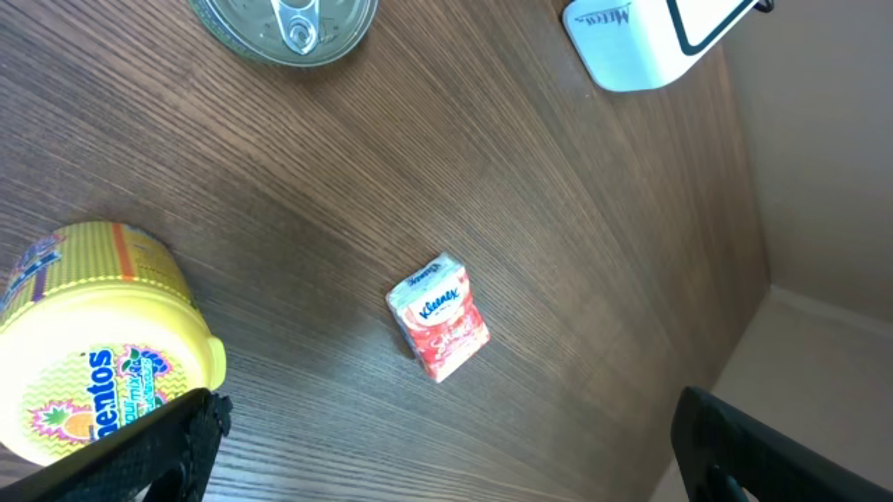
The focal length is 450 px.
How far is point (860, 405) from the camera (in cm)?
71.8
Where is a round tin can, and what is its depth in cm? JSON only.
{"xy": [283, 32], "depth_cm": 18.1}
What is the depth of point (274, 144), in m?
0.22
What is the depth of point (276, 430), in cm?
27.6
